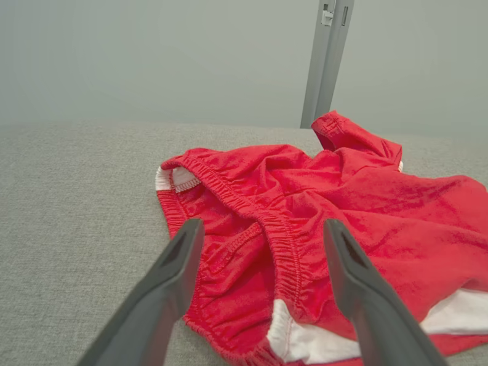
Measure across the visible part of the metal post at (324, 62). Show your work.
Actual size ~ 6.3 cm
Opposite edges: (310, 61), (339, 65)
Size in the image = sqrt((339 - 310)**2 + (65 - 61)**2) = 29 px
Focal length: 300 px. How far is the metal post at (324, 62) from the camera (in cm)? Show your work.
Distance from the camera = focal length * actual size / size in the image = 300 * 6.3 / 29 = 65.2 cm
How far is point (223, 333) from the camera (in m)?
0.169
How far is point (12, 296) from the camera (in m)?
0.175
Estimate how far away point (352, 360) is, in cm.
16.5
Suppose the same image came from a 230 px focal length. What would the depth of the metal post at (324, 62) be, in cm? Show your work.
Distance from the camera = focal length * actual size / size in the image = 230 * 6.3 / 29 = 50.0 cm
